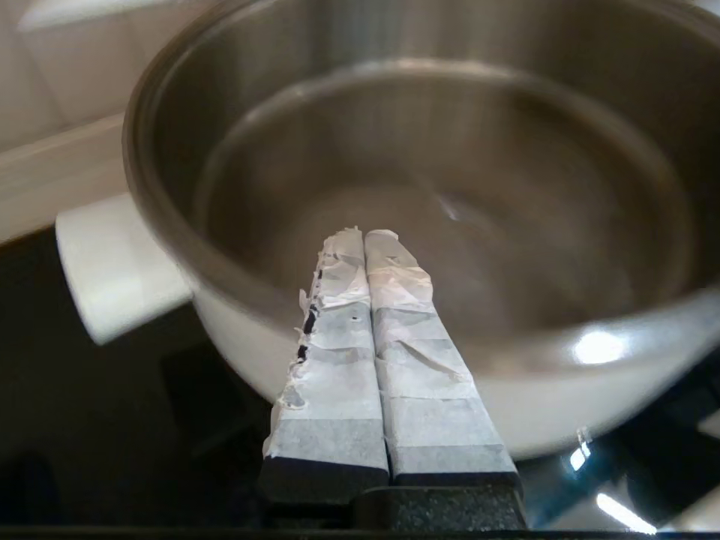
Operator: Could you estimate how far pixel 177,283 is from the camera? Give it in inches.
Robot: About 8.1 inches.
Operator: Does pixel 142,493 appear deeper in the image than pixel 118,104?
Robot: No.
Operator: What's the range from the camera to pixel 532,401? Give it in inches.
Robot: About 6.2 inches.
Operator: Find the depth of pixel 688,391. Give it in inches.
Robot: About 10.3 inches.
